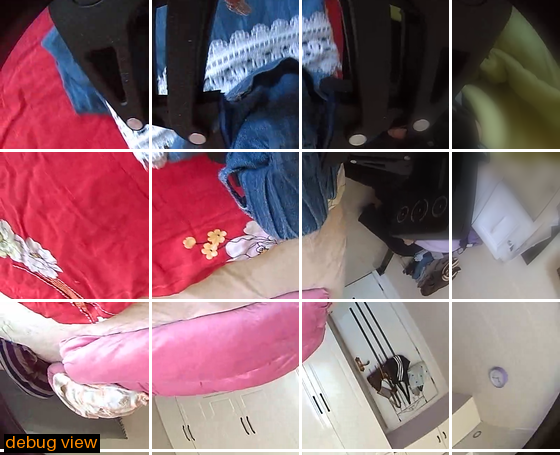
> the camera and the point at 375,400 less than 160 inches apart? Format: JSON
{"value": true}
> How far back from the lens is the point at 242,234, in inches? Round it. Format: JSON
{"value_in": 13}
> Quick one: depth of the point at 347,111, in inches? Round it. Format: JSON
{"value_in": 3}
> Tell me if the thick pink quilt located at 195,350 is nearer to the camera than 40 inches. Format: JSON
{"value": true}
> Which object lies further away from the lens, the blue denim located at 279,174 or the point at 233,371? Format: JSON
{"value": "point at 233,371"}
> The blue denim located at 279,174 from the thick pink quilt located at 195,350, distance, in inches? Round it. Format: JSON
{"value_in": 23}
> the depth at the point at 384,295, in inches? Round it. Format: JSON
{"value_in": 100}
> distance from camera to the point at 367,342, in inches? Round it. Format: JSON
{"value_in": 87}
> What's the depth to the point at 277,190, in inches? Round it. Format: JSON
{"value_in": 4}
